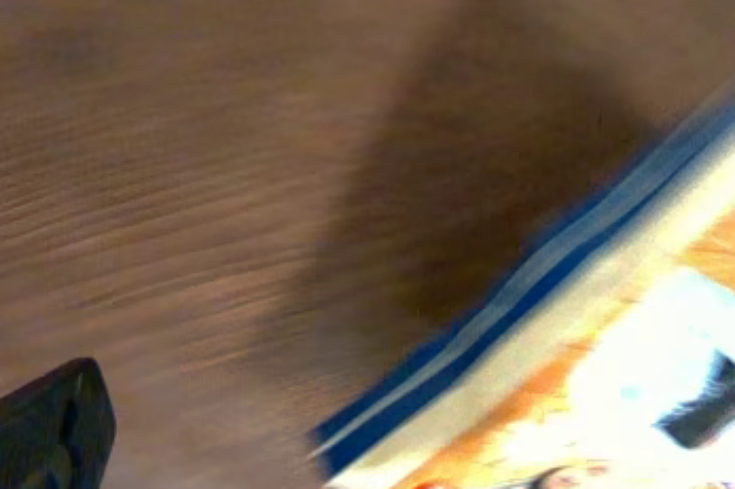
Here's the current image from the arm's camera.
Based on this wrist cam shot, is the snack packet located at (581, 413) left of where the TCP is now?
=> no
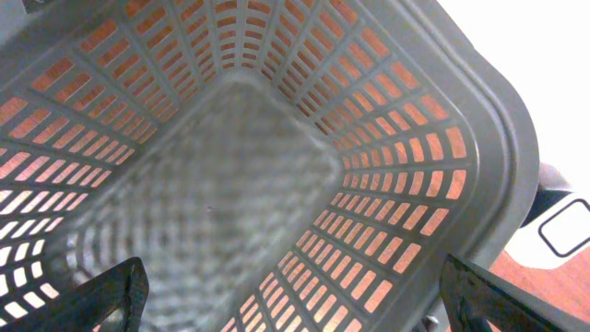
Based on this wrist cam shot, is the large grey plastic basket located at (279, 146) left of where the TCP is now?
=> yes
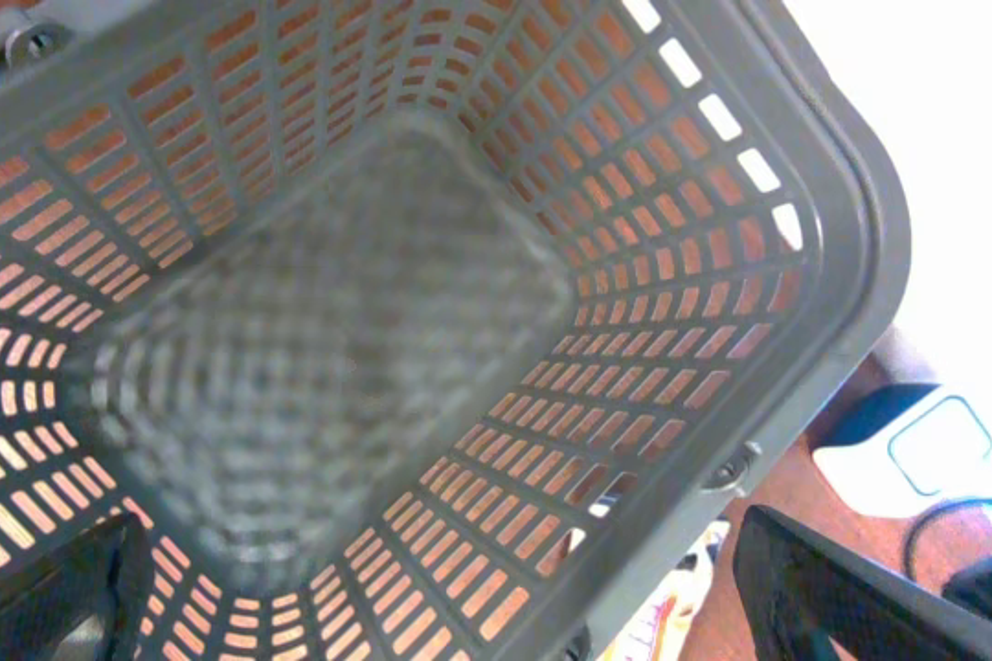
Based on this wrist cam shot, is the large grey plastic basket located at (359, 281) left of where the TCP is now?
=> yes
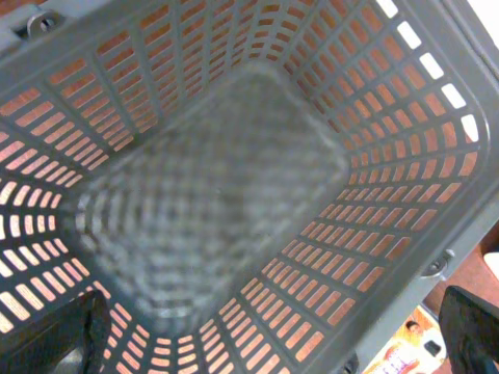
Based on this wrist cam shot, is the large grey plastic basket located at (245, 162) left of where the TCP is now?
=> yes
